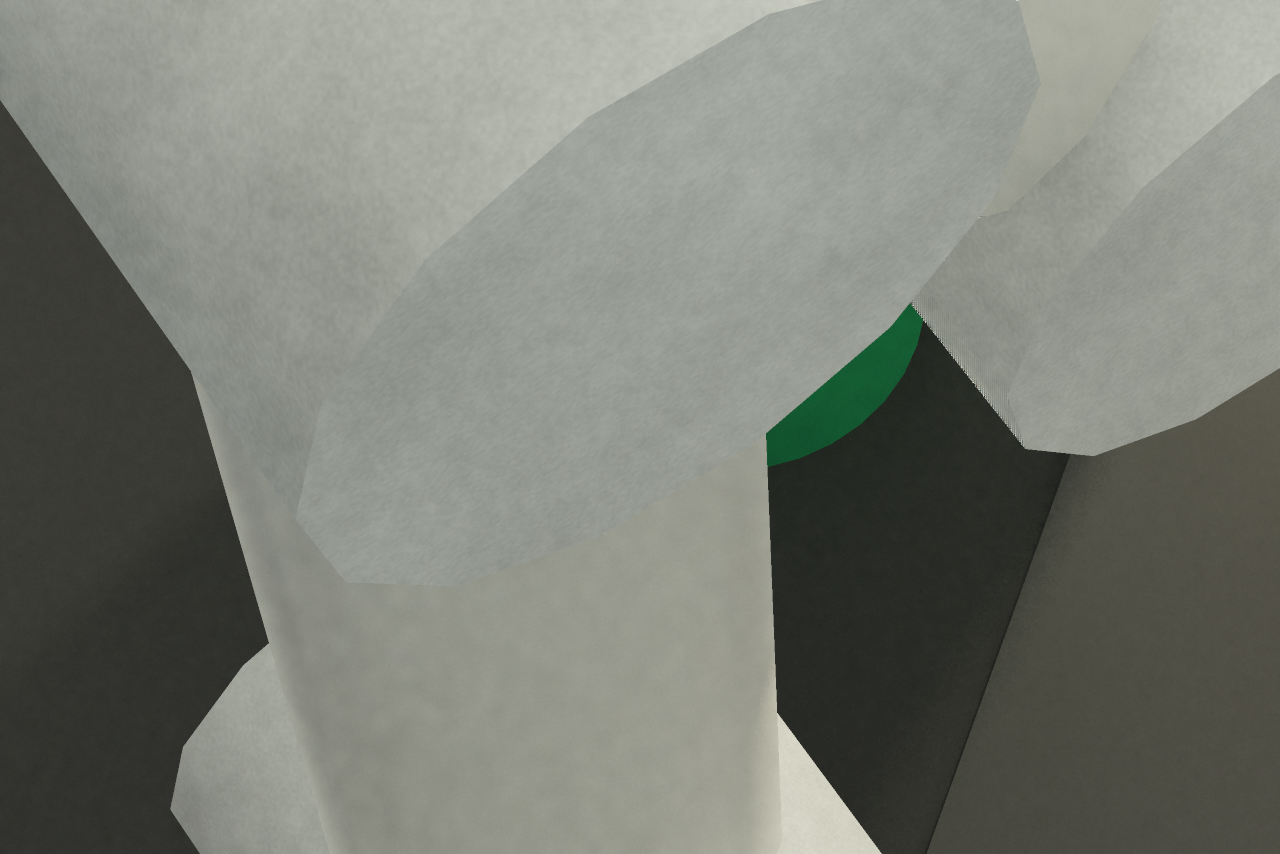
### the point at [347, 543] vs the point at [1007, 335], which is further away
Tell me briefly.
the point at [1007, 335]

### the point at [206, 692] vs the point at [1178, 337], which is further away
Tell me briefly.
the point at [206, 692]

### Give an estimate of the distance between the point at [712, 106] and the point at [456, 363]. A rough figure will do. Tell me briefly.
Around 36 mm.

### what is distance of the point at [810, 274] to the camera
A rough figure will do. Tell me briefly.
485 mm, roughly.

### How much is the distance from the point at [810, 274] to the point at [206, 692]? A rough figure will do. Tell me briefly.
Straight line: 398 mm.

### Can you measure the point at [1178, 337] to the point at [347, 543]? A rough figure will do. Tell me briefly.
roughly 166 mm

